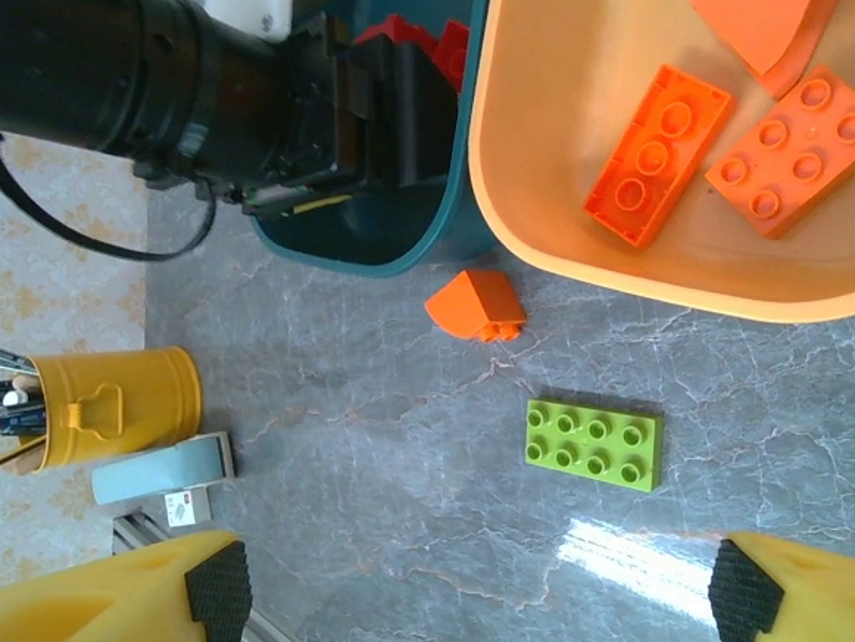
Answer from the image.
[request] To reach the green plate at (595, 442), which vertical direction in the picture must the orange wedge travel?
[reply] Down
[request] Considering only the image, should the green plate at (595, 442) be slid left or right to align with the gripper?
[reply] Left
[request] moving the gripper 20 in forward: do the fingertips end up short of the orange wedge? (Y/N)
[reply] N
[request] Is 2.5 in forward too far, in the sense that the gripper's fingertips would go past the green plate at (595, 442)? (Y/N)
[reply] N
